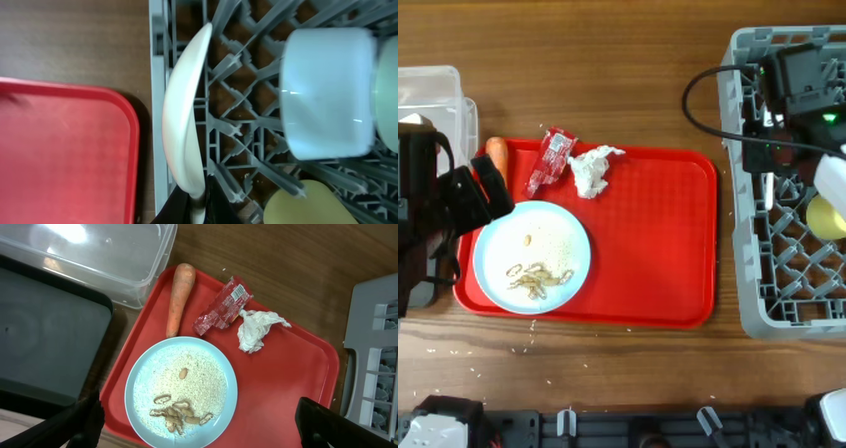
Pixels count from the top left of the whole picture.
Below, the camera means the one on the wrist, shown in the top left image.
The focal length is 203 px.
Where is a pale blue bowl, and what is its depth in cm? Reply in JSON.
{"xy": [326, 93], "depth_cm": 13.9}
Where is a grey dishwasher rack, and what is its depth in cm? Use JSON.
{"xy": [158, 74], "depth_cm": 14.6}
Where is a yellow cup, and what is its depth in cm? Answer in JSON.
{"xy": [305, 205], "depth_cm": 17.6}
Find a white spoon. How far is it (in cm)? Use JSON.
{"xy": [185, 118], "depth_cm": 7.4}
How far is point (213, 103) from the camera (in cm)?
24.4
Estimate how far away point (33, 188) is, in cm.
23.2
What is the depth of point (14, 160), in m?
0.230
